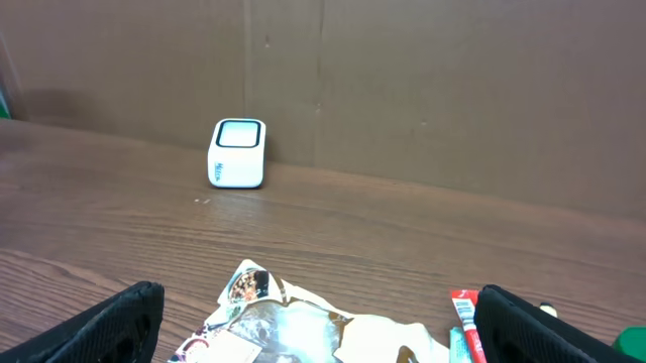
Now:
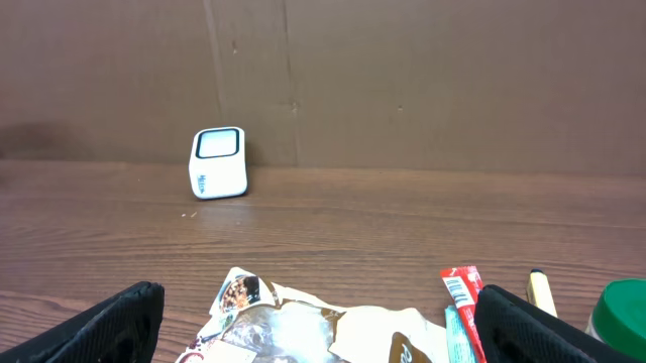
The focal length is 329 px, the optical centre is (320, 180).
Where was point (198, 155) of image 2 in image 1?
[218, 143]
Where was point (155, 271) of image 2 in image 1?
[165, 252]
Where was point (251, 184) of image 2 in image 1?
[267, 178]
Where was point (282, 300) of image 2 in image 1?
[289, 299]
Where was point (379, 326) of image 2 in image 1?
[386, 337]
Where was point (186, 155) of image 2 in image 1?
[206, 142]
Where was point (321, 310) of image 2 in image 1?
[329, 313]
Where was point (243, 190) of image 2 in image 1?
[258, 183]
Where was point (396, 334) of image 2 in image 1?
[403, 347]
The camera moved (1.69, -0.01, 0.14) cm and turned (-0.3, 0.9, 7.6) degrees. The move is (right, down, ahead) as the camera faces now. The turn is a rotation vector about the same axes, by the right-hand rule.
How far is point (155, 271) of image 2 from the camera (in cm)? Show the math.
Match in image 1: (165, 252)
Lens distortion: small
Corrected for the turn = (165, 252) rotated by (0.3, -0.9, -7.6) degrees = (170, 271)
Parallax in x = 170 - 155 = 15 px
Pixels from centre = 170 - 320 = -150 px
Depth = (focal length · move right - pixels from centre · move ahead) / parallax = (329 · 1.69 - (-150) · 0.14) / 15 = (556.01 - (-21)) / 15 = 577.01 / 15 = 38.5 cm
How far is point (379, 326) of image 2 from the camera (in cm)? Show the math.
Match in image 1: (386, 337)
Lens distortion: small
Corrected for the turn = (386, 337) rotated by (0.3, -0.9, -7.6) degrees = (400, 325)
Parallax in x = 400 - 379 = 21 px
Pixels from centre = 400 - 320 = 80 px
Depth = (focal length · move right - pixels from centre · move ahead) / parallax = (329 · 1.69 - 80 · 0.14) / 21 = (556.01 - 11.2) / 21 = 544.81 / 21 = 25.9 cm
